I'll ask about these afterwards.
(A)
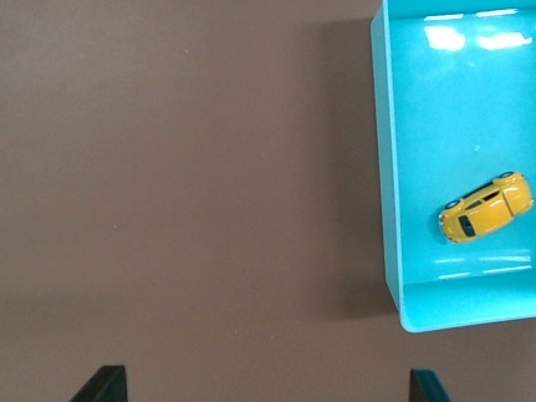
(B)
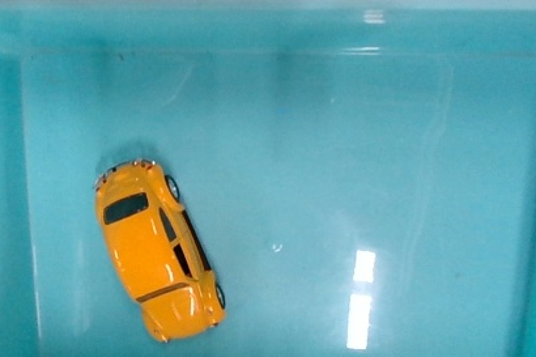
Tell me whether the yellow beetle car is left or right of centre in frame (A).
Right.

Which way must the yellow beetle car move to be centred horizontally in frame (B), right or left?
Right.

